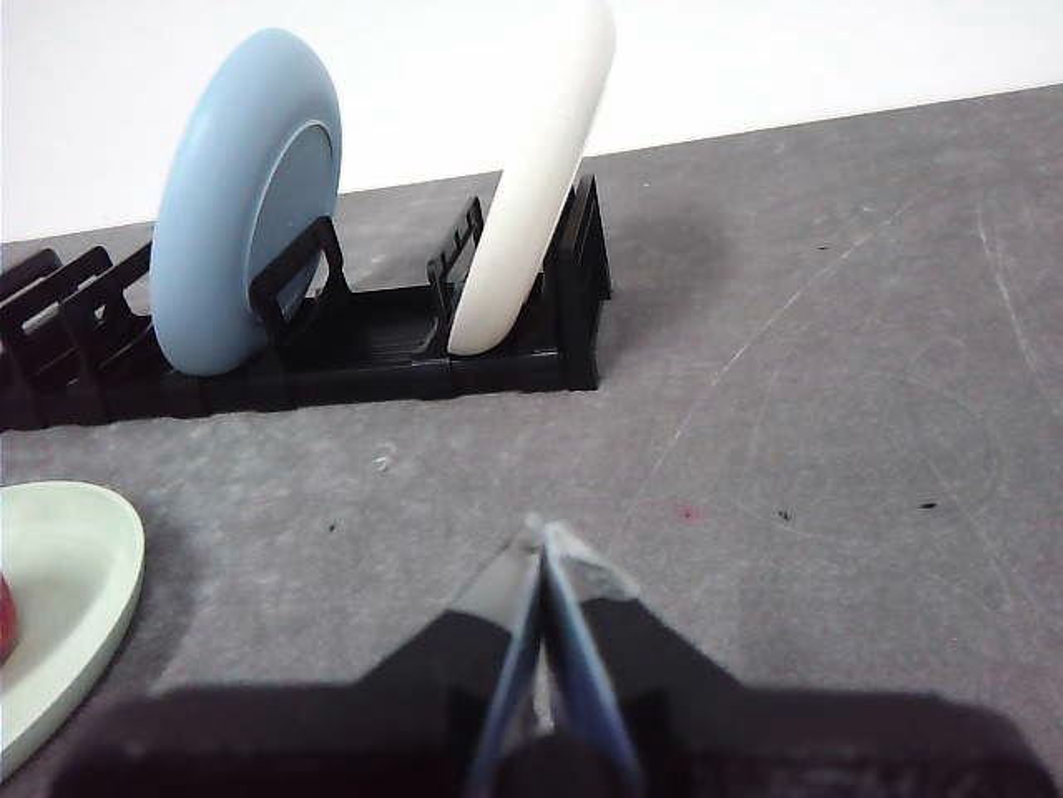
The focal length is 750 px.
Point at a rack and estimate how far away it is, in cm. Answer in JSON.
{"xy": [83, 361], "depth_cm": 43.9}
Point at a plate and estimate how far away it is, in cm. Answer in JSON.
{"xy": [256, 162], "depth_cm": 34.4}
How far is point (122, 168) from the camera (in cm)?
80.9
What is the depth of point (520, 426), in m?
0.381
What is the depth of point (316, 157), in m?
0.414
